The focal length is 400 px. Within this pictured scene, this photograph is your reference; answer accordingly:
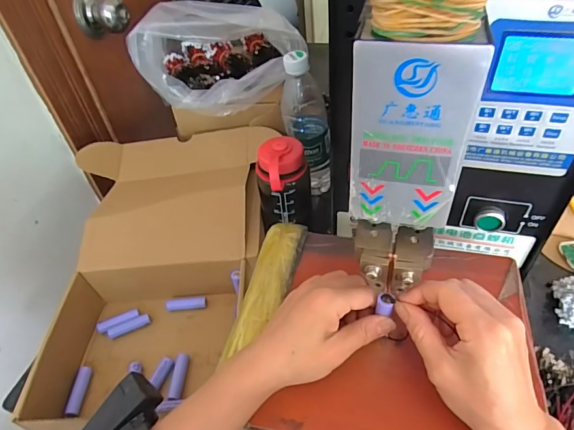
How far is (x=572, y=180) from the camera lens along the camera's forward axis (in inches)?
13.85

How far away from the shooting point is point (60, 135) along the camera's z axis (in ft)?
2.063

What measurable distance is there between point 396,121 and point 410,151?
0.023 m

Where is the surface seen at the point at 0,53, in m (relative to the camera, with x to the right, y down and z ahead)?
(-0.371, -0.211, 0.527)

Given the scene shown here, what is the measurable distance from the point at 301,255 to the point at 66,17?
20.50 inches

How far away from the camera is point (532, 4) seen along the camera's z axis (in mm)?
268

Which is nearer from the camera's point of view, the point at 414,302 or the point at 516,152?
the point at 414,302

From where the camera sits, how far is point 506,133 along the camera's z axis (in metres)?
0.341

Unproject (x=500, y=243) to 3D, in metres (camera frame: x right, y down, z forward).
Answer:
(0.242, 0.032, 0.439)

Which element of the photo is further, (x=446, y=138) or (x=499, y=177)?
(x=499, y=177)

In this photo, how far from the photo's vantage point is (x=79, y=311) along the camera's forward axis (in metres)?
0.492

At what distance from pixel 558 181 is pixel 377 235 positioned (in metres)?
0.203

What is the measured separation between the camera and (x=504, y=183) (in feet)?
1.274

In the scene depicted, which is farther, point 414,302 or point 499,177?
point 499,177

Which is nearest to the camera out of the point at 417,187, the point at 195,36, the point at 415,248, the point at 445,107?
the point at 445,107

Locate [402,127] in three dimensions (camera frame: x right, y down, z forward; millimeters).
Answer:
(67, -51, 225)

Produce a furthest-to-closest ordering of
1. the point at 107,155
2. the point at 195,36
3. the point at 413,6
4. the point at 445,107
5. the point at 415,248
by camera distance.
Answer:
the point at 107,155 → the point at 195,36 → the point at 415,248 → the point at 445,107 → the point at 413,6

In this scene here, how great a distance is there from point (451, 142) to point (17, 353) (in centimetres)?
66.9

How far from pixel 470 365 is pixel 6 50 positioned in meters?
0.644

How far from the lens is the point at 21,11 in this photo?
0.533 meters

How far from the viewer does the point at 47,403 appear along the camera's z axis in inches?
16.71

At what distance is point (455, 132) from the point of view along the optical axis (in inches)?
8.62

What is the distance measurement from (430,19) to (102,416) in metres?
0.344
